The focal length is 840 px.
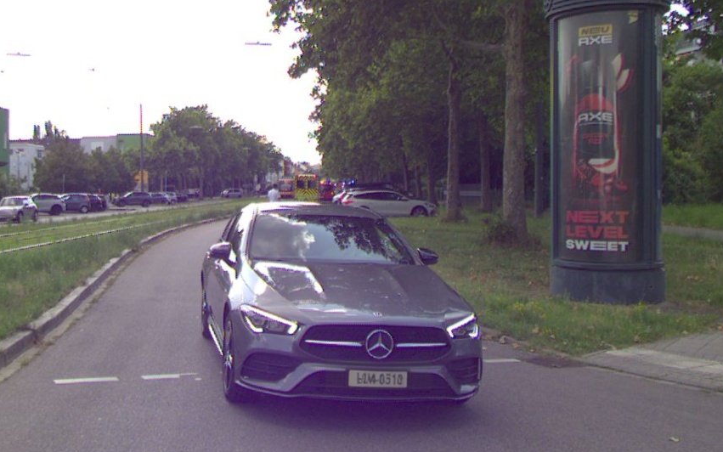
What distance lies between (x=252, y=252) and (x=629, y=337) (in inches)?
191

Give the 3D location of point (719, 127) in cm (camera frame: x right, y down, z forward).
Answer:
(1513, -417, 4039)

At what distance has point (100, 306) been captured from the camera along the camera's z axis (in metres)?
10.4

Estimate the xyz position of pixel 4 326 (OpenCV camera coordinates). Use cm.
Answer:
(-335, 93, 754)

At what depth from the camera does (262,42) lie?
128ft

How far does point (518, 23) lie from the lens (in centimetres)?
2019

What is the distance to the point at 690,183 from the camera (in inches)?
1682

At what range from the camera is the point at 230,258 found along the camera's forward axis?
6947 mm

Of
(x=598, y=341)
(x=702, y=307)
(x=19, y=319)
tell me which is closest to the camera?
(x=19, y=319)

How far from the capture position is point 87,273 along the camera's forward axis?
13163 mm

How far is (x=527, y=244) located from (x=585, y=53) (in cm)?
773

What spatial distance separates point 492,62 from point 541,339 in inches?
837

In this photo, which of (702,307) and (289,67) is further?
(289,67)

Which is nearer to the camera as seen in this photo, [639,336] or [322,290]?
[322,290]

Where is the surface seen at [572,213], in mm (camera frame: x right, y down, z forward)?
(2935, -186, 13031)

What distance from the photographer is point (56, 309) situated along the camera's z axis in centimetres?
929

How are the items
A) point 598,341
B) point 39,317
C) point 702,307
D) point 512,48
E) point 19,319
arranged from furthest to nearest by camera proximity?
point 512,48, point 702,307, point 598,341, point 39,317, point 19,319

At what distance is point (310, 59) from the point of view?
2752 cm

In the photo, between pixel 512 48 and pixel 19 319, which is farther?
pixel 512 48

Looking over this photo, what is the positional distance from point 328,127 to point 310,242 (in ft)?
188

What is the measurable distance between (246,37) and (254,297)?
34.6 metres

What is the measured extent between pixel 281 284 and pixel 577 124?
8168 millimetres

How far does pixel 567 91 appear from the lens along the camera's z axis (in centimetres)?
1303
